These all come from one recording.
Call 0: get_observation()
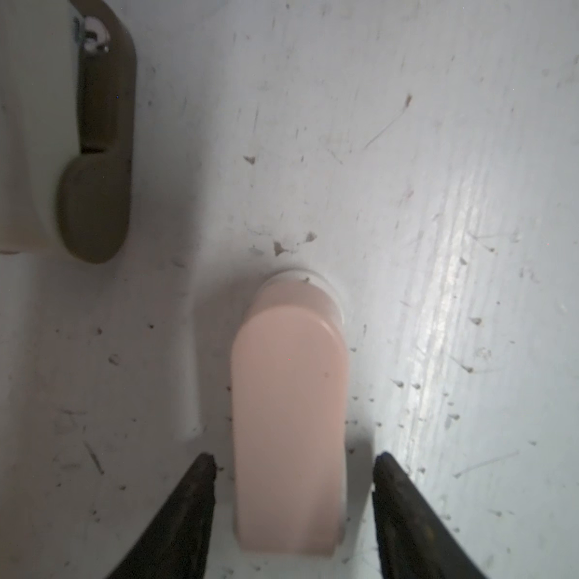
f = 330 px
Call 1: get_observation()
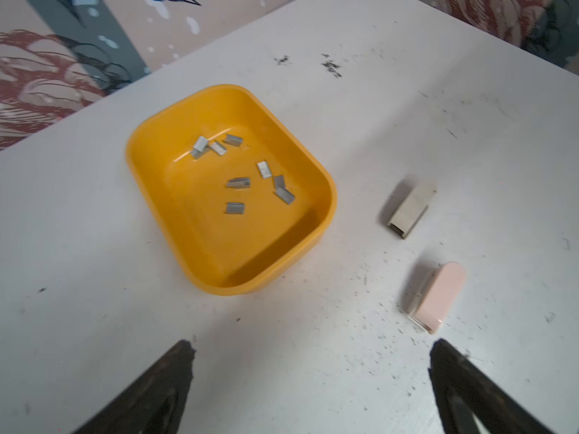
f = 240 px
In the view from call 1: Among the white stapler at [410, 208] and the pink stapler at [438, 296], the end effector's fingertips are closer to the pink stapler.
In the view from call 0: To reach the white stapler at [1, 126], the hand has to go left.
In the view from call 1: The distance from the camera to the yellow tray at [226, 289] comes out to 8in.
